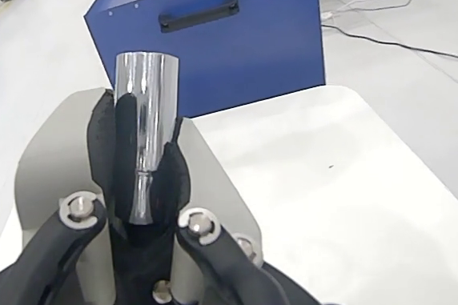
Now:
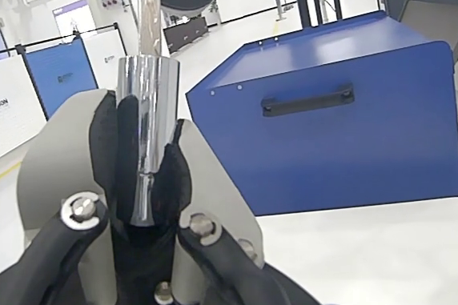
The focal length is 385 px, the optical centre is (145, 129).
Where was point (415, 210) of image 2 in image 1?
[290, 101]
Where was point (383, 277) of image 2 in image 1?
[271, 159]
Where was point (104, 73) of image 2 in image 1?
out of view
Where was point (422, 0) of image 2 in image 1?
out of view
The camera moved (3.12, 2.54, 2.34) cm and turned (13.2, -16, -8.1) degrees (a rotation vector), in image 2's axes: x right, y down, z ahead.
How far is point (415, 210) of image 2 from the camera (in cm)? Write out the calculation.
Match in image 1: (290, 101)
Lens distortion: too large to triangulate
Estimated depth ≈ 52.9 cm
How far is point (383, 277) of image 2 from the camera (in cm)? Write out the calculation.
Match in image 1: (271, 159)
Lens distortion: too large to triangulate
Estimated depth ≈ 43.6 cm
